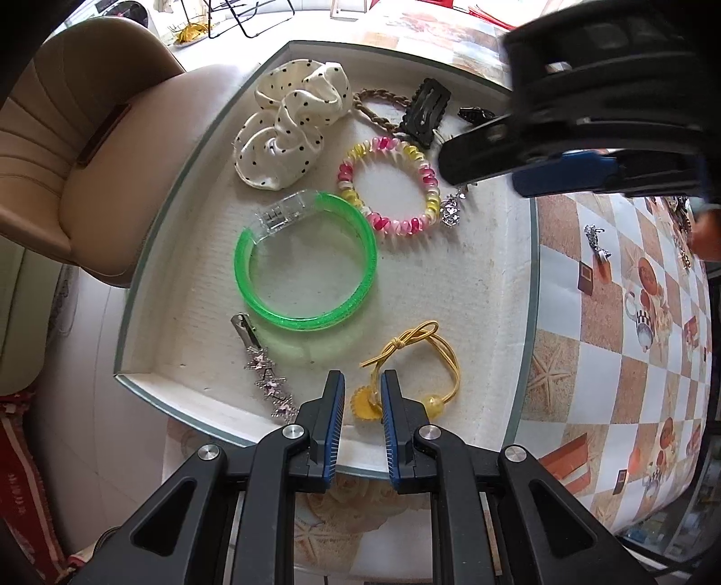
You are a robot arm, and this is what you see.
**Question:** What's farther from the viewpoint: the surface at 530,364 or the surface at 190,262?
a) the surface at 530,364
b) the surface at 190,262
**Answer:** b

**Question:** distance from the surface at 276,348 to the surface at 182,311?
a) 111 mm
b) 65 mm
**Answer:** b

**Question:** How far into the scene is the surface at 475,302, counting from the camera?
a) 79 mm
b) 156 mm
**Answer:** b

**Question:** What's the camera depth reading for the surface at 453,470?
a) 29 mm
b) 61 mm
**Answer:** b

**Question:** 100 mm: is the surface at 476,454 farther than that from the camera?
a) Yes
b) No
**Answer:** b

